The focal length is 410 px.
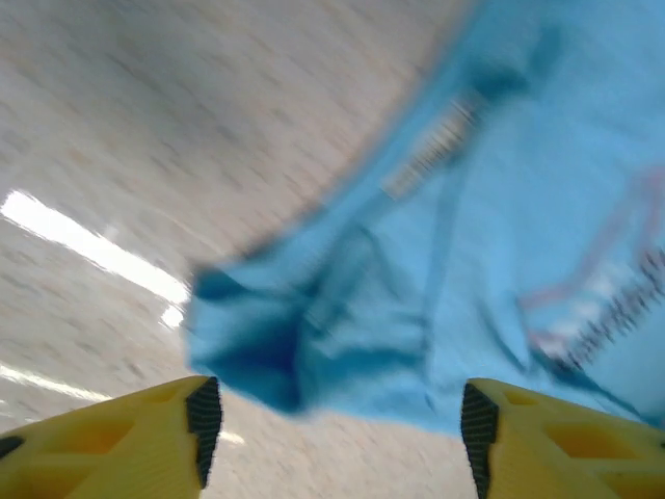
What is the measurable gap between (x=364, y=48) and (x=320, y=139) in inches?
1.26

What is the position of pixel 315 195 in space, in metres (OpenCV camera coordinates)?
(-0.006, -0.020, 0.151)

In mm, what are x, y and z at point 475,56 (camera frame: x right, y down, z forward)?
(51, -69, 143)

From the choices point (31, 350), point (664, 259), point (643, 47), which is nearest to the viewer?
point (31, 350)

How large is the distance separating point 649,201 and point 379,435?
21.6cm

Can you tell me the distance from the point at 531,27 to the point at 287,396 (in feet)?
0.615

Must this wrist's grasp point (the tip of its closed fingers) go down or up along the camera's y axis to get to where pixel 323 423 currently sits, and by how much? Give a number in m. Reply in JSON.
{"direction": "down", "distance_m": 0.067}

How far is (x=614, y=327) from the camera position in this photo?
303 millimetres

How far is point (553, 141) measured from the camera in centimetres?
17.9

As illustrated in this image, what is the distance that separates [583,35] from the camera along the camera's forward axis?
155 millimetres

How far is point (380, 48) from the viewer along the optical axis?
0.130 meters

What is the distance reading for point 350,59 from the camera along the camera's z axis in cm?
12.9

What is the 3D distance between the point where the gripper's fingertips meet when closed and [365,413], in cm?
15.8

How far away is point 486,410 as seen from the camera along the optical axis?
0.258ft

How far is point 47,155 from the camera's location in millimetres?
113

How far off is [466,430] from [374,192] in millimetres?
94

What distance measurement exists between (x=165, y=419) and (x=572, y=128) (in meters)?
0.193

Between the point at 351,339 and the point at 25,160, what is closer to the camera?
the point at 25,160

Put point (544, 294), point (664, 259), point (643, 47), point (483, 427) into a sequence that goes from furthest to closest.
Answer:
point (664, 259) → point (544, 294) → point (643, 47) → point (483, 427)

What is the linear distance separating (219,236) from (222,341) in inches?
2.01

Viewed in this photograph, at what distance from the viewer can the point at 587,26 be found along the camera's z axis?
0.502 ft

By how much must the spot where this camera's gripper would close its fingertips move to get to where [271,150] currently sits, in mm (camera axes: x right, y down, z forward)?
(-22, -67, 42)

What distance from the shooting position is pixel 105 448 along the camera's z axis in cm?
7.1

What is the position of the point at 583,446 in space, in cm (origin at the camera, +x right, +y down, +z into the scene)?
(4.4, 3.4, 7.0)

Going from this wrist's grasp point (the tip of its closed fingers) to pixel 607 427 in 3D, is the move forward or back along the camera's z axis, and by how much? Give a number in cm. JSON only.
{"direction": "back", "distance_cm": 2.6}

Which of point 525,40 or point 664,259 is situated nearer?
point 525,40

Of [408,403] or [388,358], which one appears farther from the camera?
[408,403]
